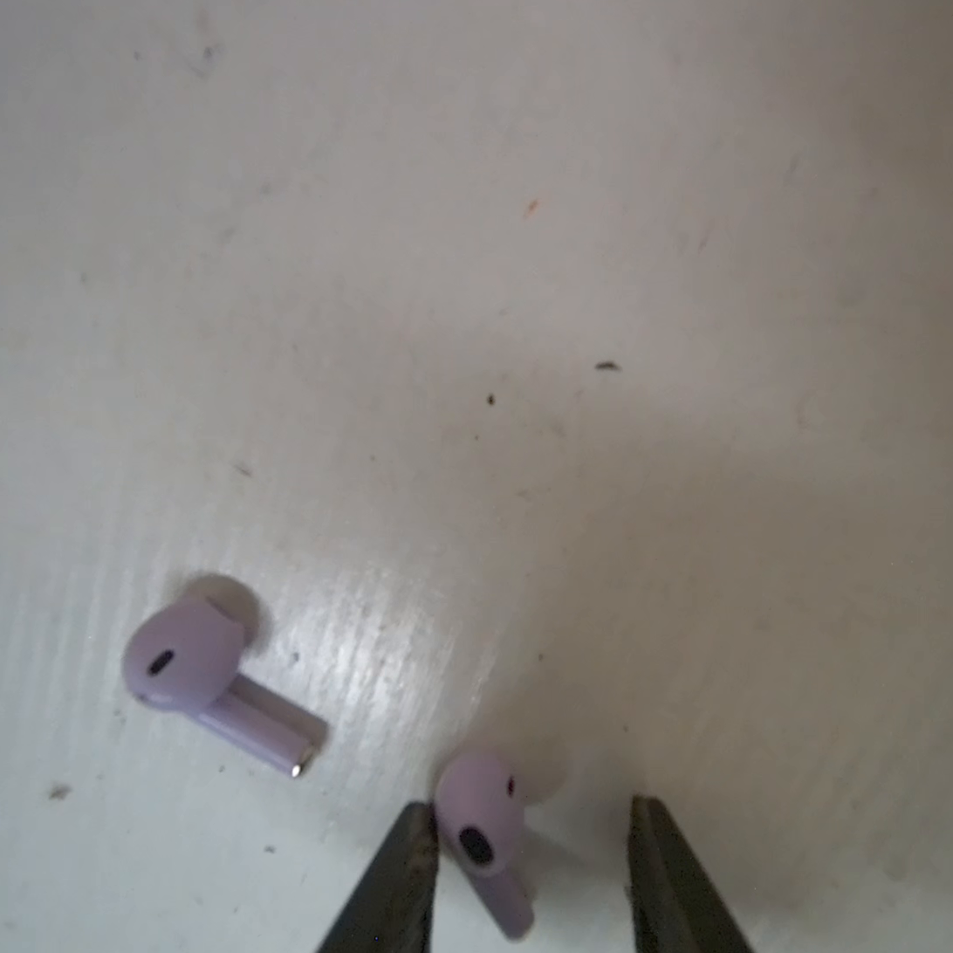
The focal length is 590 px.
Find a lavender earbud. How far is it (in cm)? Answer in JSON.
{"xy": [478, 812], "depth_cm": 9.1}
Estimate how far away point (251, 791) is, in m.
0.101
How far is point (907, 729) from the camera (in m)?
0.093
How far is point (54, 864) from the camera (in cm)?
10.4
